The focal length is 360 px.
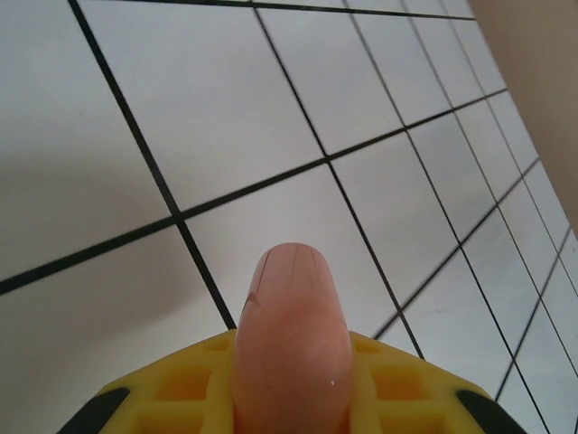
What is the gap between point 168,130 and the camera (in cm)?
15.3

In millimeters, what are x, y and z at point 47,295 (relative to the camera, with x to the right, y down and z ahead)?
(-76, 24, 112)

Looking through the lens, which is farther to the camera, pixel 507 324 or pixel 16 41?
pixel 507 324

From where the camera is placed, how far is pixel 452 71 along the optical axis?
36.4cm

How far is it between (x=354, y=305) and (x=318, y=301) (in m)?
0.13

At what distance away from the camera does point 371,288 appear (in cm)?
20.2

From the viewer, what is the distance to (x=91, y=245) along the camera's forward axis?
12.3 cm

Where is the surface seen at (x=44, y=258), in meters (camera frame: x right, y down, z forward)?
(-0.078, 0.013, 0.114)

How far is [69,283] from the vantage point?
0.381 feet

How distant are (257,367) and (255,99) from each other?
0.511 ft

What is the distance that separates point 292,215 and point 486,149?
0.917ft

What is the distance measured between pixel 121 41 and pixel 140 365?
0.13 m

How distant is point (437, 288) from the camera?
9.55 inches

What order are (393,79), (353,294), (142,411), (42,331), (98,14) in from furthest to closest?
(393,79)
(353,294)
(98,14)
(42,331)
(142,411)

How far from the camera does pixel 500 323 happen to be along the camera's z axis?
283mm

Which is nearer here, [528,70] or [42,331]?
[42,331]

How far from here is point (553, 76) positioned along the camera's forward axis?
19.16 inches

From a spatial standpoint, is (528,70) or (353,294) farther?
(528,70)

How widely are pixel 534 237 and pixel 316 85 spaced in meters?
0.31

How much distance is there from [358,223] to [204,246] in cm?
10.0

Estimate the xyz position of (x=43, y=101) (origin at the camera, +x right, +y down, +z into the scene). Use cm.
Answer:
(-8.7, -4.2, 12.6)

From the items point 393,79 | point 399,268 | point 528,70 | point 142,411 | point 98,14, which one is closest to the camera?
point 142,411

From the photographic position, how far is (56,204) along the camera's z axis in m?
0.12
